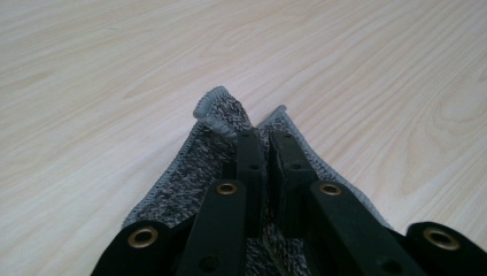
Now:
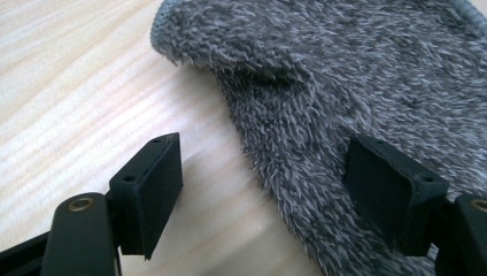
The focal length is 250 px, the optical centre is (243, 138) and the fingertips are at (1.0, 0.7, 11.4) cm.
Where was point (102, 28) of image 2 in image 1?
[104, 194]
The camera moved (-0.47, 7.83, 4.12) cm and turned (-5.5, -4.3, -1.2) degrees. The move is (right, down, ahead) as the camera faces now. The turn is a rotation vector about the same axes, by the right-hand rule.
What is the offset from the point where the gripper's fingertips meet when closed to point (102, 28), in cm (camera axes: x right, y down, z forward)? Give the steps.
Match in image 1: (104, 194)
Lens distortion: small
Without the rotation = (104, 194) rotated by (5.5, 4.3, 1.2) degrees = (129, 165)
Parallax in y = 165 − 28 = 137 px
Pixels from centre = 165 − 138 = 27 px
Depth = (focal length × move down − pixels from centre × move ahead) / parallax = (250 × 7.83 − 27 × 4.12) / 137 = (1957.5 − 111.24) / 137 = 1846.26 / 137 = 13.5 cm
Right of the camera = (x − centre x) × depth / focal length = (102 − 243) × 13.5 / 250 = -7.6 cm
Down from the camera = (y − centre y) × depth / focal length = (28 − 138) × 13.5 / 250 = -5.9 cm
From the fingertips = (right, down, depth) − fingertips = (-7.6, -5.9, 13.5) − (1.0, 0.7, 11.4) = (-8.6, -6.6, 2.1) cm
Between the fingers? no
